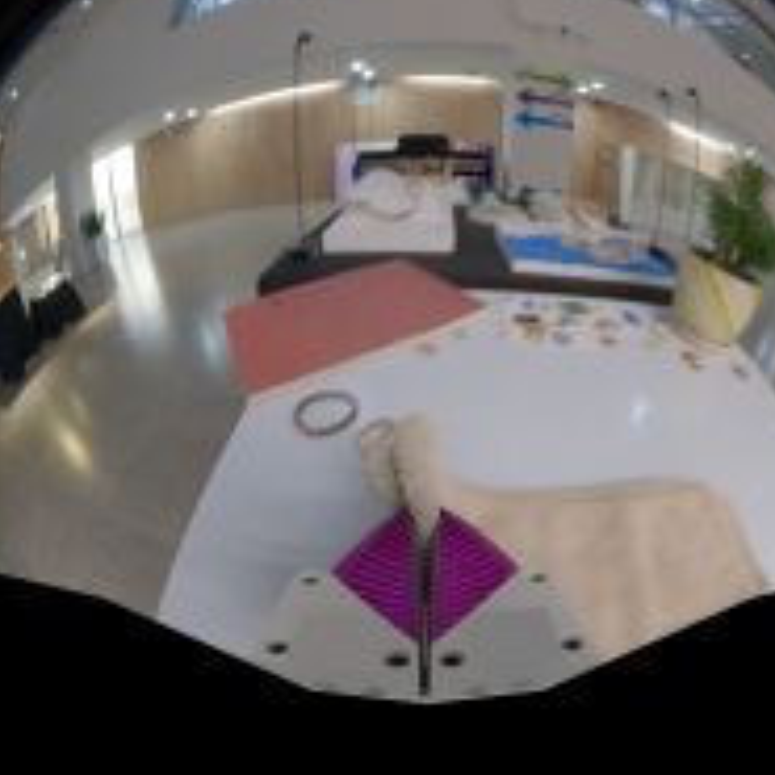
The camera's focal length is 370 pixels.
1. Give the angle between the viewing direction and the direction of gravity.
about 51 degrees
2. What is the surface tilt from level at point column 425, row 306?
about 2 degrees
